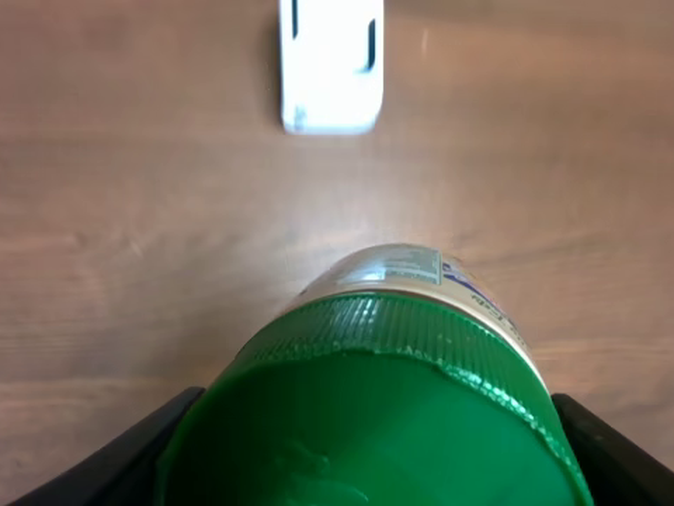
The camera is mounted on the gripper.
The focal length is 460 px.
estimated depth of the point at (x=553, y=65) (centimeters): 53
farther item, the point at (x=136, y=332) vs the point at (x=615, y=367): point at (x=615, y=367)
distant one of the point at (x=478, y=135), the point at (x=37, y=182): point at (x=478, y=135)
camera proximity the point at (x=221, y=262) vs the point at (x=631, y=281): point at (x=221, y=262)
Euclidean the point at (x=631, y=281)–the point at (x=37, y=182) (centimeters): 62
